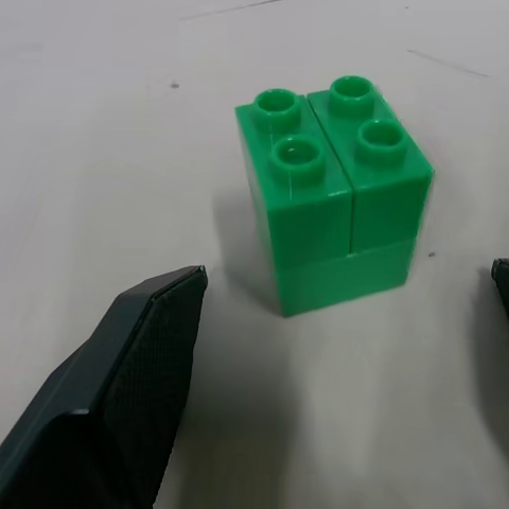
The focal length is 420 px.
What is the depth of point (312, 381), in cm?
9.2
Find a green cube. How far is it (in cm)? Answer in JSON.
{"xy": [386, 169], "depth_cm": 8.1}
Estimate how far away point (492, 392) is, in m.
0.089
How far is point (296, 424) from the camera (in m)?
0.086
